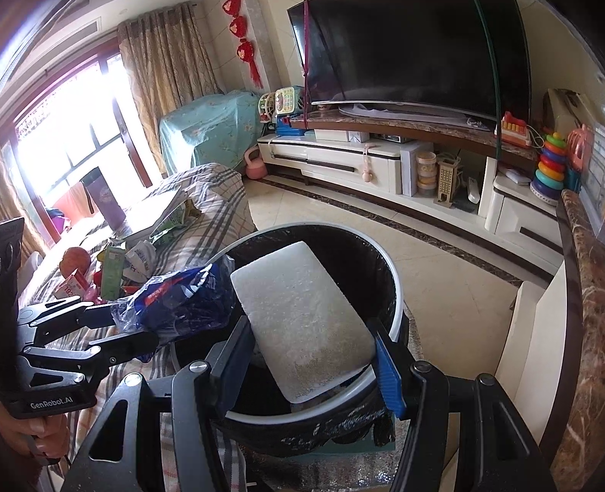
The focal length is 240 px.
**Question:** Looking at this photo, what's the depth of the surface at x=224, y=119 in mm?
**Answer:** approx. 1587 millimetres

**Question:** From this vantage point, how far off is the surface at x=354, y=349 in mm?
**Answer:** approx. 94 millimetres

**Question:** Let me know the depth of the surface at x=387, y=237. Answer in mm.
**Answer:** approx. 978 millimetres

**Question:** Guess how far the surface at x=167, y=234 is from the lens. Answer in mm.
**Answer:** approx. 347 millimetres

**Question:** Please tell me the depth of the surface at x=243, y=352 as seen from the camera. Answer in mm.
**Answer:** approx. 93 millimetres

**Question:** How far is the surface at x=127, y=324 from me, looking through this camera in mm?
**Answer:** approx. 126 millimetres

